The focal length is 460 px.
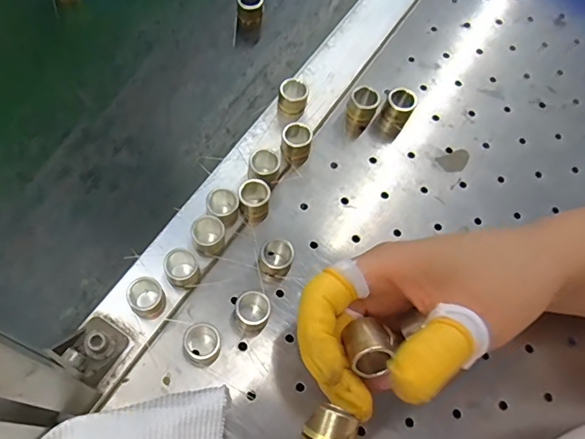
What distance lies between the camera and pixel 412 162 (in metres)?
0.347

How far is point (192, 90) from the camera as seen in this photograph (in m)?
0.358

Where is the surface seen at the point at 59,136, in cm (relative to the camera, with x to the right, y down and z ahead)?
(-17.3, -6.1, 32.5)

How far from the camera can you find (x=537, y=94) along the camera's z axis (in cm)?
39.6

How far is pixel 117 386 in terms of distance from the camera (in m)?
0.243

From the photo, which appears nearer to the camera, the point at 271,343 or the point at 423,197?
the point at 271,343

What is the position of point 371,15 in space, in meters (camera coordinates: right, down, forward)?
(0.061, -0.166, 0.408)

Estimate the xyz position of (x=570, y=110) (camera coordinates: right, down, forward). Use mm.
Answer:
(208, -81, 395)

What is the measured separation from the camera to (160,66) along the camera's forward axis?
0.365m

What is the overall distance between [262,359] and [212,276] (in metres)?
0.059

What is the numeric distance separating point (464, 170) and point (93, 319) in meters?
0.270

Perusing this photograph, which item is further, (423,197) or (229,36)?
(229,36)

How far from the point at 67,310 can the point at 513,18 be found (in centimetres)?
42.4

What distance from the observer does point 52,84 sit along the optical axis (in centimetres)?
34.7

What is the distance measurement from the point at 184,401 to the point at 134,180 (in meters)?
0.162

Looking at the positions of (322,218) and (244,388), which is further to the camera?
(322,218)

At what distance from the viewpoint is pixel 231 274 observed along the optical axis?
0.285 metres

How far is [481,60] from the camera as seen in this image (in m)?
0.403

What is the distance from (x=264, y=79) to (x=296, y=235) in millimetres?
140

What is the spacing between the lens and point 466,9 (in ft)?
1.402

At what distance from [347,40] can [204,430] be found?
312 millimetres

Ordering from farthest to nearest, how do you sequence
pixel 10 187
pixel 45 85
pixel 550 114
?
pixel 550 114 > pixel 45 85 > pixel 10 187

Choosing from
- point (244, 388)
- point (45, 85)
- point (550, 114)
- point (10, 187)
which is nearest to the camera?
point (244, 388)
